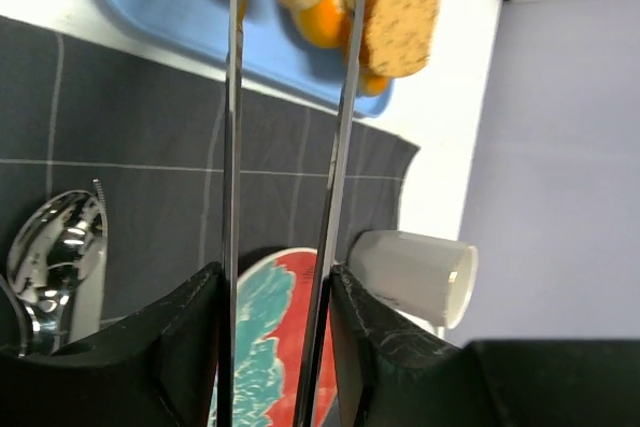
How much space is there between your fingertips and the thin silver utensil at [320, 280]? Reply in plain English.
The thin silver utensil at [320, 280] is 0.7 in away.
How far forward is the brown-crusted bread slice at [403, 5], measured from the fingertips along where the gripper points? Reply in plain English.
Around 9.4 in to go.
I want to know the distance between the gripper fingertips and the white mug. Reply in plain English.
Roughly 10.9 in.
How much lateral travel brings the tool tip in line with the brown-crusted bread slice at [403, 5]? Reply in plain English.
3.4 in right.
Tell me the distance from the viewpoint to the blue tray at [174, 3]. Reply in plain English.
Maybe 9.1 in.
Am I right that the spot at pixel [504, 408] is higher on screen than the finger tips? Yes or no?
No.
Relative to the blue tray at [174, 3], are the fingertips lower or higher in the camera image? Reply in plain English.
In the camera image, the fingertips appear lower than the blue tray at [174, 3].
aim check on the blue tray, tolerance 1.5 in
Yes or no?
No
